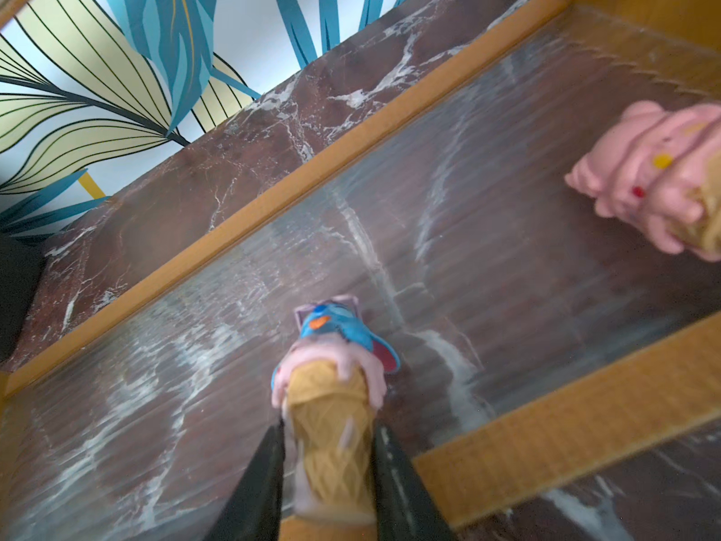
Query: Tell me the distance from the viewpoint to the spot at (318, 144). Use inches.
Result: The spot at (318, 144) sits about 9.8in away.
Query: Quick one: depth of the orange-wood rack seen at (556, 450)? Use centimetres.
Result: Approximately 9.9cm.
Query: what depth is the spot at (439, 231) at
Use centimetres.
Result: Depth: 16.9cm.
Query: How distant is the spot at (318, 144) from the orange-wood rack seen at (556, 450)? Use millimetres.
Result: I'd say 230mm.
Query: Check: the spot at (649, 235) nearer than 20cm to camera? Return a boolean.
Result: true
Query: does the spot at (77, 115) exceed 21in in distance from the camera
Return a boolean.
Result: false
